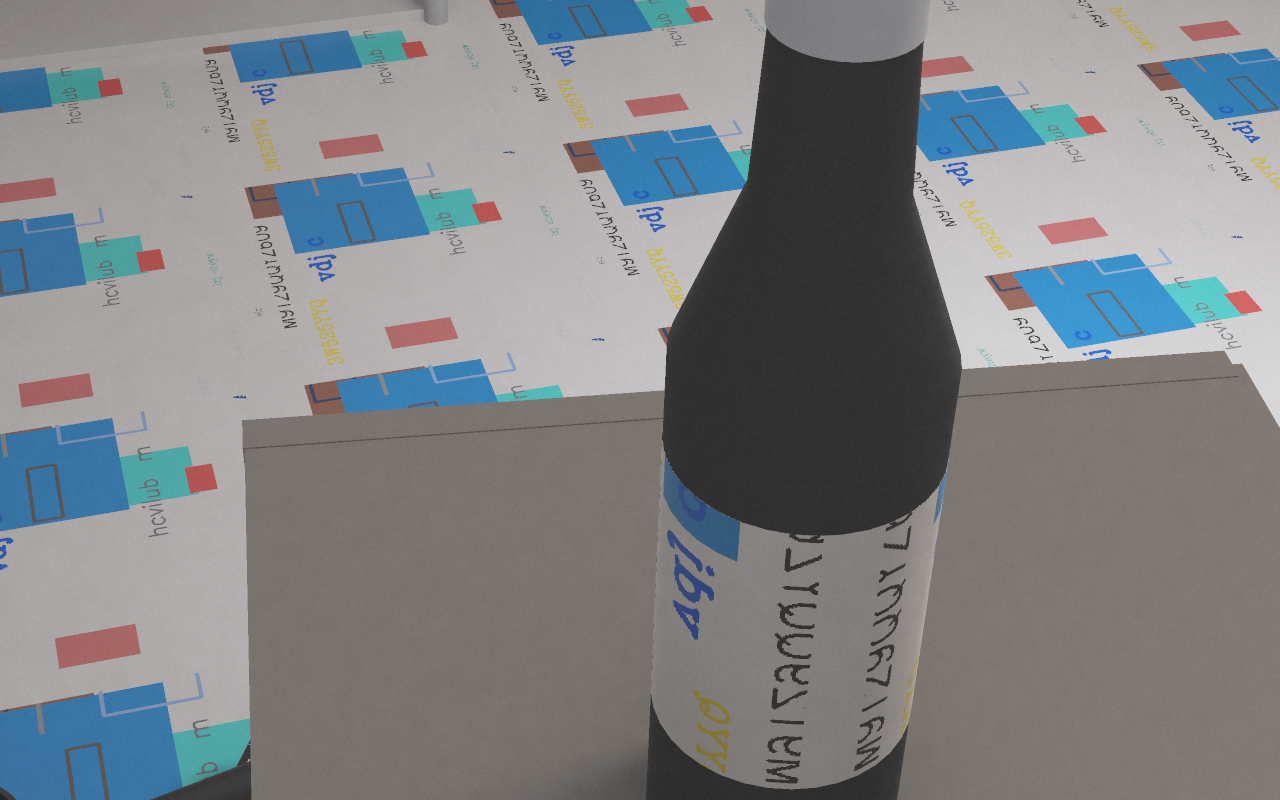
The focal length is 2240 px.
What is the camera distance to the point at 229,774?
1.144 metres

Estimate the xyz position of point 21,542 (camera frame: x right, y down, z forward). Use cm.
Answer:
(-39.8, 9.2, 144.1)

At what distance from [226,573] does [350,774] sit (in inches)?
35.45

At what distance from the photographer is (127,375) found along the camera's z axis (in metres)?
1.579

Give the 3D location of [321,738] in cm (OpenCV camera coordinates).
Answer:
(-7.9, 8.4, 55.3)

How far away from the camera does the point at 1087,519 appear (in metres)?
0.626

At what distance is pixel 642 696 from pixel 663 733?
0.061m

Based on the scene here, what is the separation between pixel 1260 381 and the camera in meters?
1.611

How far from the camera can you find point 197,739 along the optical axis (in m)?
1.313

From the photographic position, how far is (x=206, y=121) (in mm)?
1845

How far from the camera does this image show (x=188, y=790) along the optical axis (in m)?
1.140

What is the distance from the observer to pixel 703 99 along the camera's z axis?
6.216ft

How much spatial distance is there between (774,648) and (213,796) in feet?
2.397

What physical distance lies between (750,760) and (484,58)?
4.940 ft

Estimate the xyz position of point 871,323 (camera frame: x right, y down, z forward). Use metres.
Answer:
(0.044, -0.015, 0.424)

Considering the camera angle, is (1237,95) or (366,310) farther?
(1237,95)

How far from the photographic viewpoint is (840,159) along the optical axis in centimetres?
40.7

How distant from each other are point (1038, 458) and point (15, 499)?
982 mm

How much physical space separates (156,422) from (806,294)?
1.176 meters

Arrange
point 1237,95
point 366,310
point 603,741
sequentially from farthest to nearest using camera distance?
point 1237,95
point 366,310
point 603,741

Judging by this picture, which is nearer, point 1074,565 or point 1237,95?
point 1074,565

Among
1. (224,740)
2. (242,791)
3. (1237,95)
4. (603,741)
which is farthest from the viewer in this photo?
(1237,95)
